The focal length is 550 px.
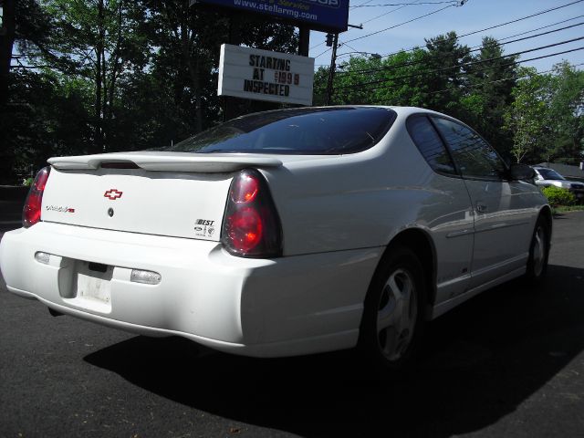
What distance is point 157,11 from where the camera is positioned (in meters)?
30.9

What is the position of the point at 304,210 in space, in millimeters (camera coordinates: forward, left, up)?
(2496, -56, 39)

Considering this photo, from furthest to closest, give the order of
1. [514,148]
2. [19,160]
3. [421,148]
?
[514,148] → [19,160] → [421,148]

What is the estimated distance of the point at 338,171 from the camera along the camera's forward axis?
8.91 ft

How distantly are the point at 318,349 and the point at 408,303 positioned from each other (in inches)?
32.9

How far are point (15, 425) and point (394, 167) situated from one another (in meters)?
2.27

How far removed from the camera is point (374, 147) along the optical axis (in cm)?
309

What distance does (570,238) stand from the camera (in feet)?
33.1

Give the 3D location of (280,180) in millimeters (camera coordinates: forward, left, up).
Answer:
(2461, 51, 174)

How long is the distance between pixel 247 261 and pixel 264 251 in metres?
0.09

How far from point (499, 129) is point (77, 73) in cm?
4910

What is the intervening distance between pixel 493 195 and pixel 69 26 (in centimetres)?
2978

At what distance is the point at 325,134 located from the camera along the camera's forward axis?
328 centimetres

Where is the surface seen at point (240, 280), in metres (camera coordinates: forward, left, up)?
(2.24, 0.21, -0.25)

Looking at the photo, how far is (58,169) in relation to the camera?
3.25 m

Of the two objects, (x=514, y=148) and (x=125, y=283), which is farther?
(x=514, y=148)

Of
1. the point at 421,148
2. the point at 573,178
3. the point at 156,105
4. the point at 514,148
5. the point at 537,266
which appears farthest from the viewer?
the point at 514,148

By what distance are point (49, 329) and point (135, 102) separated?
1165 inches

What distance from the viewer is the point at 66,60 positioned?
26.5 metres

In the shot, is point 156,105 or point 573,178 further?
point 156,105

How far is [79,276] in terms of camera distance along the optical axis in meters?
2.78

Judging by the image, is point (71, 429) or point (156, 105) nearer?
point (71, 429)

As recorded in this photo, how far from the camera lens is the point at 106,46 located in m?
31.4
